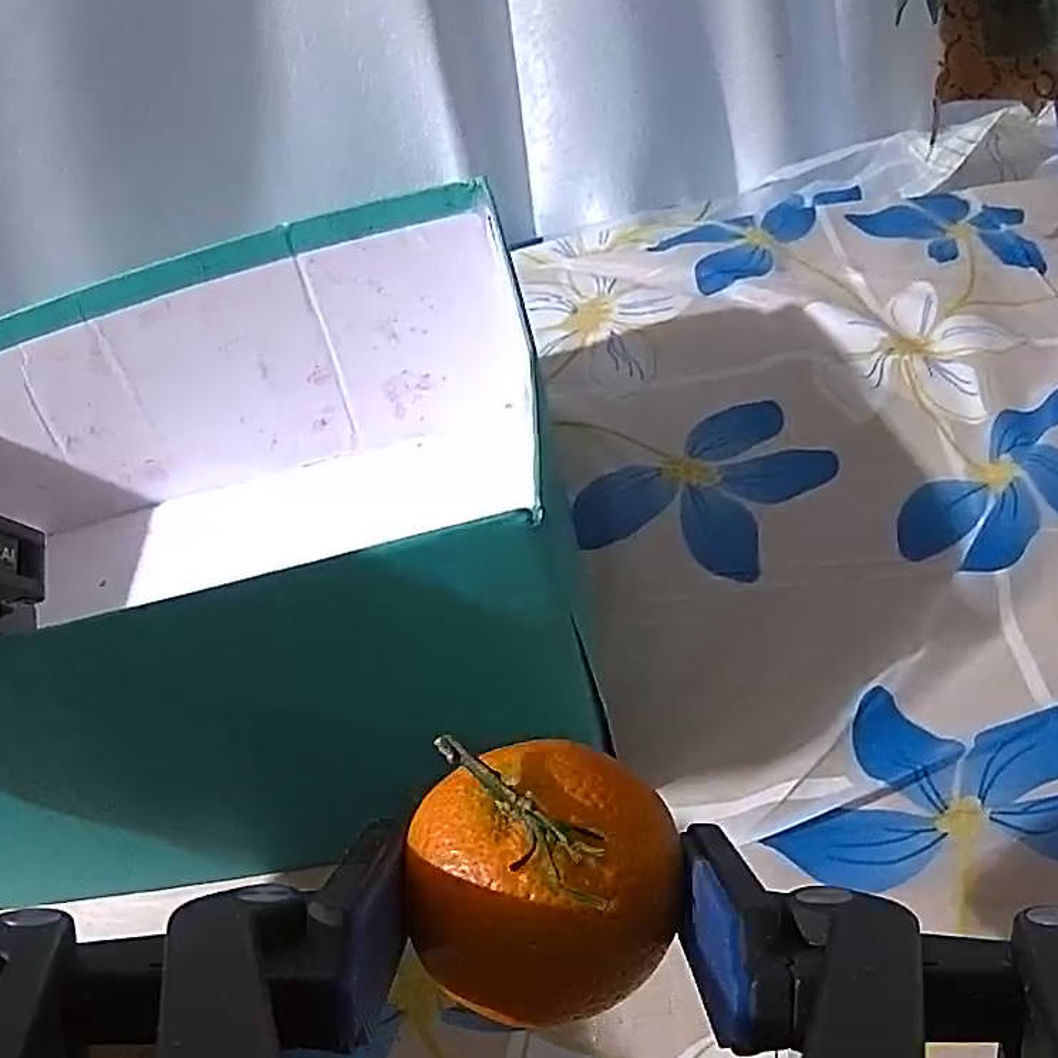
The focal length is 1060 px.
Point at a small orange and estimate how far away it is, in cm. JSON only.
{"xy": [543, 859], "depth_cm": 11.6}
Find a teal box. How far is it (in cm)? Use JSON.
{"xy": [276, 455], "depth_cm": 44.1}
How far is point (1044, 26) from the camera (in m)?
0.330
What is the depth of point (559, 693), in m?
0.256
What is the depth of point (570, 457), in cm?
41.6
